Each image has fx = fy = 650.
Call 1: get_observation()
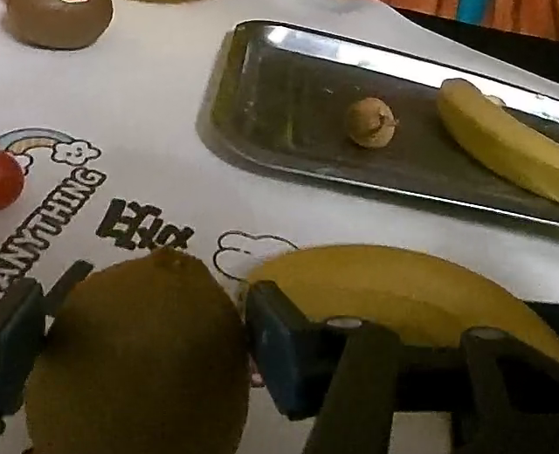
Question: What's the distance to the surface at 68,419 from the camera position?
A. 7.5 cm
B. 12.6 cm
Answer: B.

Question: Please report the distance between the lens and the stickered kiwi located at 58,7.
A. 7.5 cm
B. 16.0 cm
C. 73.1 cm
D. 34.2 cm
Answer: D.

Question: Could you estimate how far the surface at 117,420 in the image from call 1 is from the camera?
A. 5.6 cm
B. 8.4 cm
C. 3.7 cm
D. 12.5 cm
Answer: D.

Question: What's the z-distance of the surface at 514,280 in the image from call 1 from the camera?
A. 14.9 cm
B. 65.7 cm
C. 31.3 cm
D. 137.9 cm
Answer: C.

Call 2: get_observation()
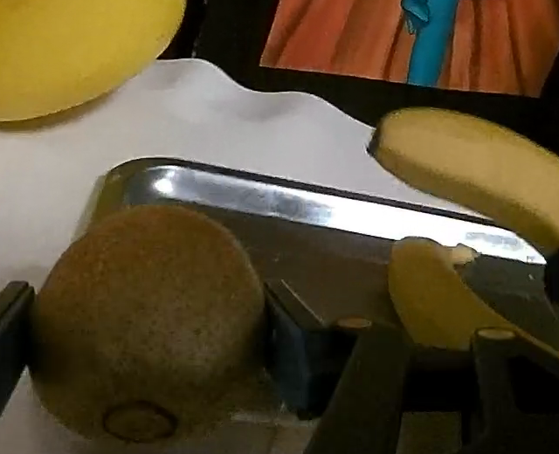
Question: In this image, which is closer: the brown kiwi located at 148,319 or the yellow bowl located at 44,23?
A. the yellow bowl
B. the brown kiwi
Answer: B.

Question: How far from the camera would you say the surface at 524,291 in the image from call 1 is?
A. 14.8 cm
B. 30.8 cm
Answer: B.

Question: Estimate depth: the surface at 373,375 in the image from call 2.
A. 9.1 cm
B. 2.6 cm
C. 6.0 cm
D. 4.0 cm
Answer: A.

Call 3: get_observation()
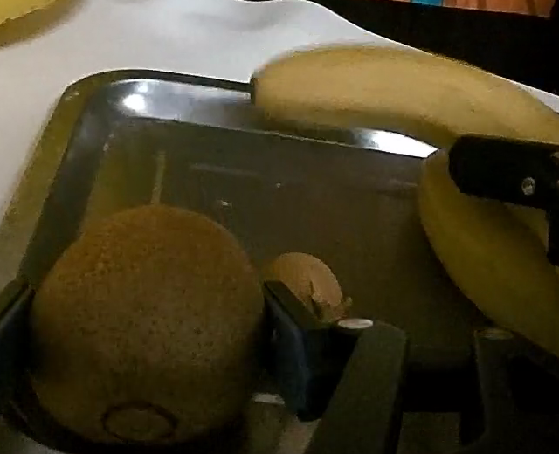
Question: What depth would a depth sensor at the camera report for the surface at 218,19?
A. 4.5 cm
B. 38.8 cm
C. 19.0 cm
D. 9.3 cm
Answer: B.

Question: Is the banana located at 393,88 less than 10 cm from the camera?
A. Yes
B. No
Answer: B.

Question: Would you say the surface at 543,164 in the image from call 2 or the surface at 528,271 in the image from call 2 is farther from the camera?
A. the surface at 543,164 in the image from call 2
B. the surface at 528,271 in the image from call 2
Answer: B.

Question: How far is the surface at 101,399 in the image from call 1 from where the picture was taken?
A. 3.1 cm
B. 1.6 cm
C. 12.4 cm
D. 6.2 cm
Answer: C.

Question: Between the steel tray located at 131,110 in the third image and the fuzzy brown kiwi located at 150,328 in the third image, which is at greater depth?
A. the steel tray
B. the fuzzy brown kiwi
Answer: A.

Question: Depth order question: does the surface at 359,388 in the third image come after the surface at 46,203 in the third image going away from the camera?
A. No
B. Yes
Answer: A.

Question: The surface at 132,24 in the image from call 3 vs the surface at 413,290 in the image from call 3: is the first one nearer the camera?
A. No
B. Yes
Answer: A.

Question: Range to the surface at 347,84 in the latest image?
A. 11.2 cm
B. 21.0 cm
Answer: B.

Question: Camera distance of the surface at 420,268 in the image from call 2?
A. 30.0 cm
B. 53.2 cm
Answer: A.

